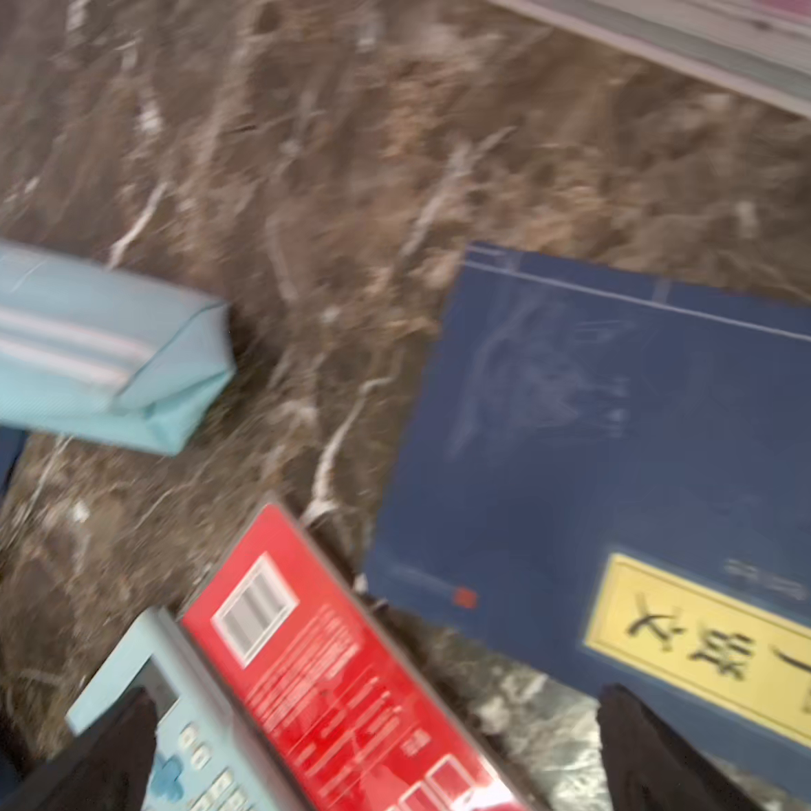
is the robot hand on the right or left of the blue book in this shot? Left
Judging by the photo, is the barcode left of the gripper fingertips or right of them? Left
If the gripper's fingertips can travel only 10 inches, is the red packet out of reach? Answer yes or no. No
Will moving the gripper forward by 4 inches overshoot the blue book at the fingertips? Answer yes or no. Yes
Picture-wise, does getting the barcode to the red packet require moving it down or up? Down
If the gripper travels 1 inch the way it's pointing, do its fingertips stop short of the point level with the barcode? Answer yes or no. Yes
